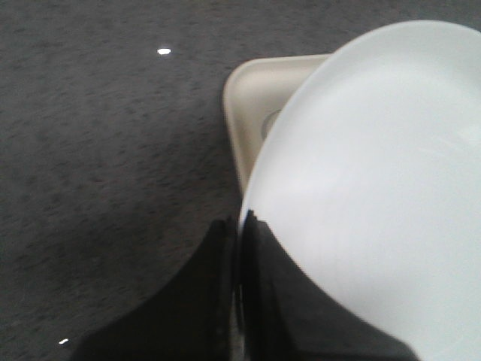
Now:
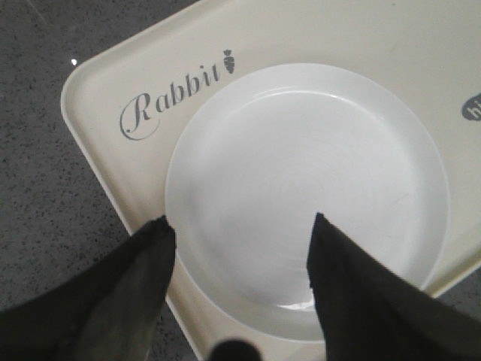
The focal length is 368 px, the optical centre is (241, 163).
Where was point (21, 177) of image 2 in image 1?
[162, 140]
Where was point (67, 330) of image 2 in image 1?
on the gripper
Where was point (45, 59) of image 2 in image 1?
[212, 38]
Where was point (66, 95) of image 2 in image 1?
[234, 79]
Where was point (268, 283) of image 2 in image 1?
hidden
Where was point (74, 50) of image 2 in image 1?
[241, 42]
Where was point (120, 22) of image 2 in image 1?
[287, 37]
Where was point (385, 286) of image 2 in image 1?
on the gripper
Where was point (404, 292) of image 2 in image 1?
on the gripper
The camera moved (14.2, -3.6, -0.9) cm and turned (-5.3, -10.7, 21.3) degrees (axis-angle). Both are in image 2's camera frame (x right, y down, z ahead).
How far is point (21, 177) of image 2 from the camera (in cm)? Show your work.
In image 1: (162, 140)
Lens distortion: small
Without the rotation = (162, 140) rotated by (5.3, 10.7, -21.3) degrees = (221, 125)
Disparity in x = 221 - 21 = 200 px
Pixels from centre = 221 - 241 = -20 px
Depth = (focal length * move right - pixels from centre * move ahead) / disparity = (368 * 14.2 - (-20) * (-0.9)) / 200 = (5225.6 - 18) / 200 = 5207.6 / 200 = 26.0 cm
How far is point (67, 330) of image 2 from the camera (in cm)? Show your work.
In image 1: it moves with the camera, so can't triangulate
Depth by eye ~ 6.3 cm
